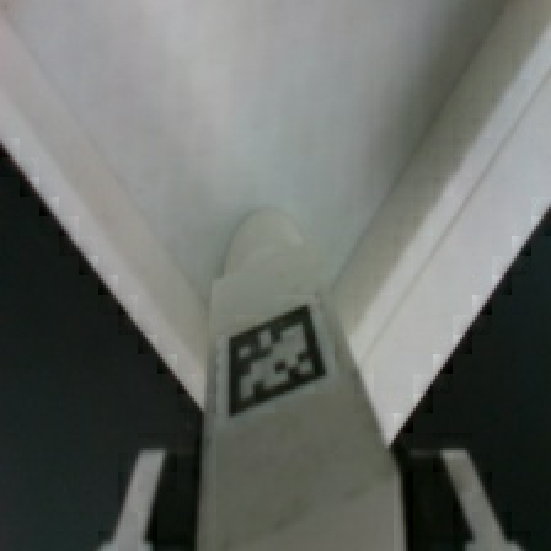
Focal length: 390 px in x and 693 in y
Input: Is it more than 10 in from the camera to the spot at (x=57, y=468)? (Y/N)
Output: N
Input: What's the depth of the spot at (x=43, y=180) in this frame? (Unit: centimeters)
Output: About 10.5 cm
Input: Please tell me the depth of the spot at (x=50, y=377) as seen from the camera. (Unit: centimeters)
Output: About 14.6 cm
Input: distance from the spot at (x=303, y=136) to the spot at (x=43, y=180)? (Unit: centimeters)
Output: About 8.0 cm
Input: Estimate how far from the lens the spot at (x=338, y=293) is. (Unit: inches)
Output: About 5.6 in
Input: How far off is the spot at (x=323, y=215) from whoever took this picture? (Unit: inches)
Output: About 5.6 in
